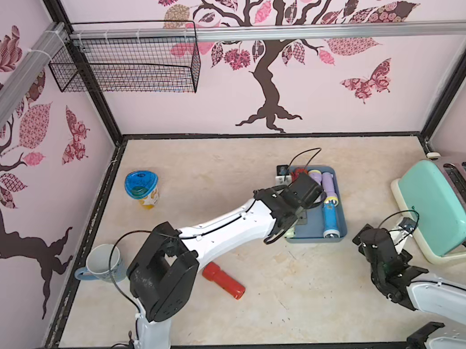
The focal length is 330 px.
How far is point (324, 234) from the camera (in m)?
0.942
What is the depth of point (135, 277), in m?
0.502
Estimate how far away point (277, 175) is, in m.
0.794
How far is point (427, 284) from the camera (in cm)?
60.4
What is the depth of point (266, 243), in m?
0.716
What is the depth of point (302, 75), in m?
1.106
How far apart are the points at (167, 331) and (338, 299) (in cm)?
45.9
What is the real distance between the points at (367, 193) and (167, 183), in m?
0.673
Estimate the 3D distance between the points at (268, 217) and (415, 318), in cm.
53.3
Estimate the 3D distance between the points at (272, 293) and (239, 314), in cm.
10.1
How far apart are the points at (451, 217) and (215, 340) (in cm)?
65.8
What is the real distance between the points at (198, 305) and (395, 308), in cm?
51.0
